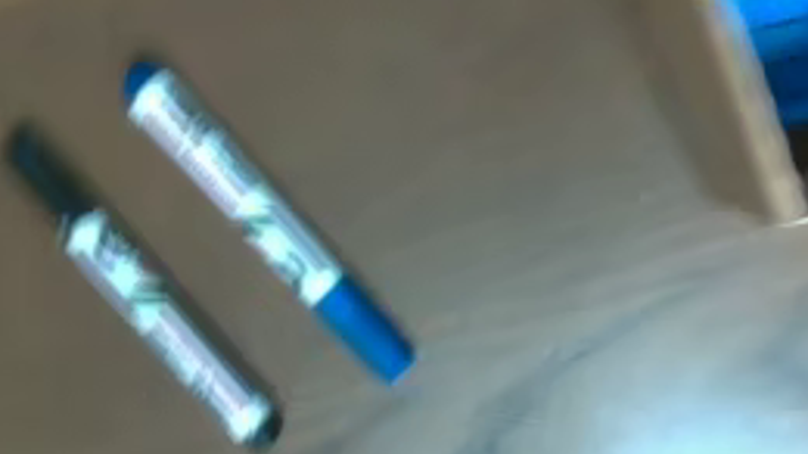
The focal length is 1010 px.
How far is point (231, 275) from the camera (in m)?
0.361
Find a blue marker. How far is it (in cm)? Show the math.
Position in the image: (169, 113)
Edge pixels: (130, 72), (406, 367)
Size in the image = √((406 − 130)² + (367 − 72)²) = 404 px
Actual size ≈ 13.8 cm
Depth = focal length × actual size ÷ size in the image = 1010 × 13.8 ÷ 404 = 34.5 cm
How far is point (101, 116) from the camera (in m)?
0.357
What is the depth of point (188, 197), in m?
0.359
